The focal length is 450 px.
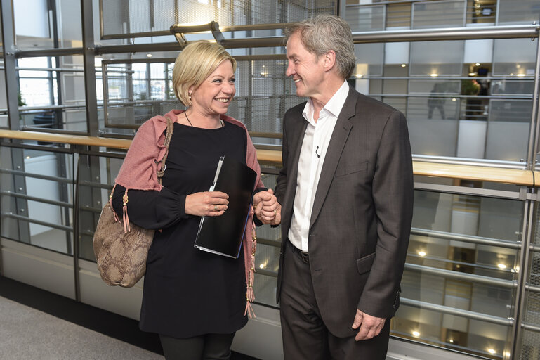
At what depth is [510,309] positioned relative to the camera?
2.24m

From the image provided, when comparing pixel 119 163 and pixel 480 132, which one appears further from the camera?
pixel 480 132

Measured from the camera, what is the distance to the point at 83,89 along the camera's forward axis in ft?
26.6

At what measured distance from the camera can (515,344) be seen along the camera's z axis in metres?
2.21

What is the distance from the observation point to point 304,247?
165 cm

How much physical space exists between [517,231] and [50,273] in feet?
11.5

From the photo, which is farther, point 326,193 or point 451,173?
point 451,173

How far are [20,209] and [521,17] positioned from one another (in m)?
11.7

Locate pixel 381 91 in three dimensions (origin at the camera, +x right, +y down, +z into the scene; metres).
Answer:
(2.99, -2.38, 11.97)

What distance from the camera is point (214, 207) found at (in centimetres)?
161

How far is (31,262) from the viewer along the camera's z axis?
3879mm

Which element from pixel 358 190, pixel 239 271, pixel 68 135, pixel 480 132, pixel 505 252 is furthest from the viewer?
pixel 480 132

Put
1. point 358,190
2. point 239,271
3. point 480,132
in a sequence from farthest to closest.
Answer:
point 480,132
point 239,271
point 358,190

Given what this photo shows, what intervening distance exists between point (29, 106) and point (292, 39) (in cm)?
417

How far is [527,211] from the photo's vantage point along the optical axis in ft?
6.94

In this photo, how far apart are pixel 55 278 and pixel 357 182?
3184 mm

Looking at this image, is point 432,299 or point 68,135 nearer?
point 432,299

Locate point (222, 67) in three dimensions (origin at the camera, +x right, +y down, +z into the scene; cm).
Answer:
(-18, -43, 172)

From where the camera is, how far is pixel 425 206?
7.73 ft

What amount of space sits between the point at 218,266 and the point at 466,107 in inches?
441

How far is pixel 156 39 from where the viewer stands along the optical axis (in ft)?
11.4

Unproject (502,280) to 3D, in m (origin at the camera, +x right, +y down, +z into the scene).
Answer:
(1.18, 0.51, 2.26)

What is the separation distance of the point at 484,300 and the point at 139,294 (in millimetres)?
2277
